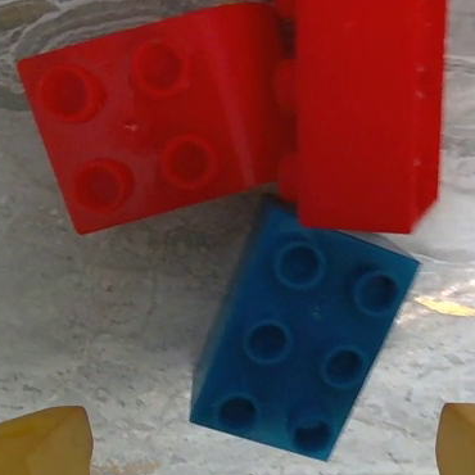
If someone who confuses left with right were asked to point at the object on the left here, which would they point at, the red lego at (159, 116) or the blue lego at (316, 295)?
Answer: The blue lego.
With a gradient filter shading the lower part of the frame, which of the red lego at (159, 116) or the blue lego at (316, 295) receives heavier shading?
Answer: The blue lego.
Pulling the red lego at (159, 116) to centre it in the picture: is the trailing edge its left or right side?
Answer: Left.
